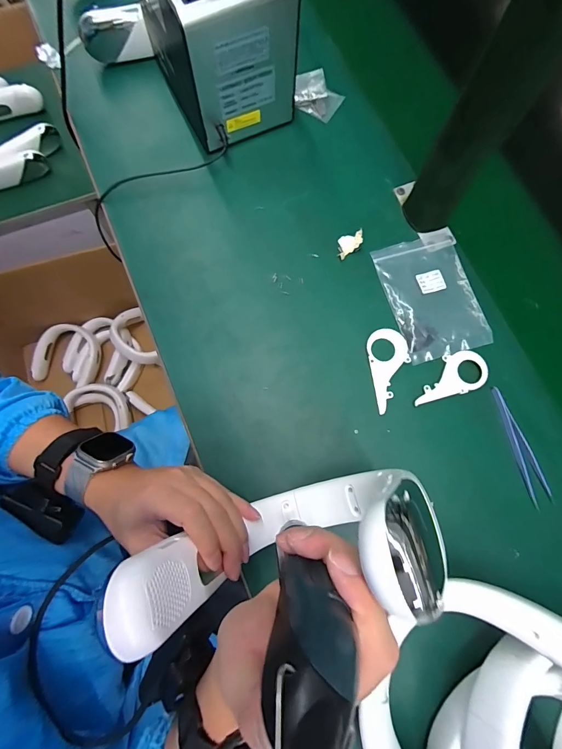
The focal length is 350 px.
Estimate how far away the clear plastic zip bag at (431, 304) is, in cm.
41.5
